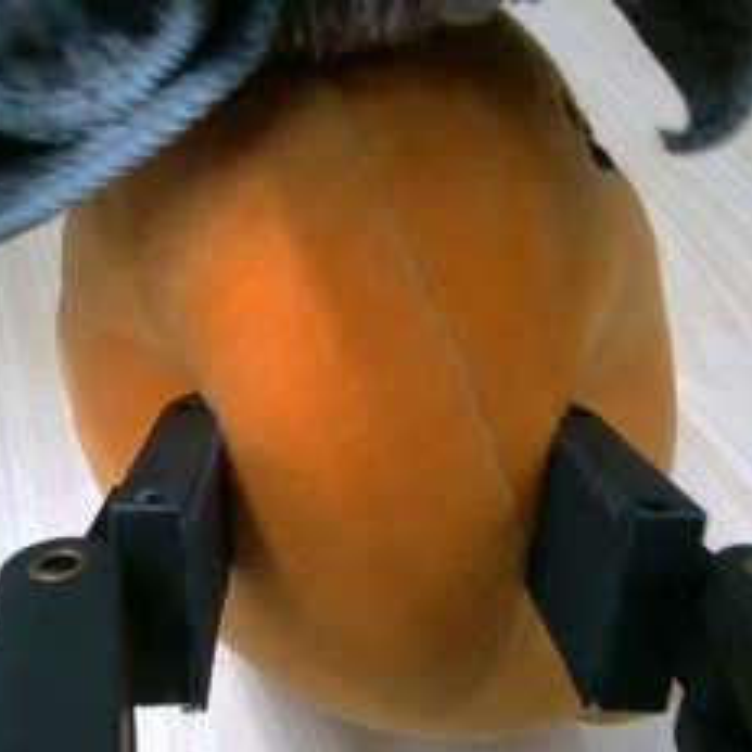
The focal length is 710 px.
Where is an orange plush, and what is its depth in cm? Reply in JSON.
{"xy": [366, 265], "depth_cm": 7.9}
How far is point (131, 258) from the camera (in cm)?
9.0
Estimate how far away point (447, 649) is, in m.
0.088
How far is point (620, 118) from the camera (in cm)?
29.3
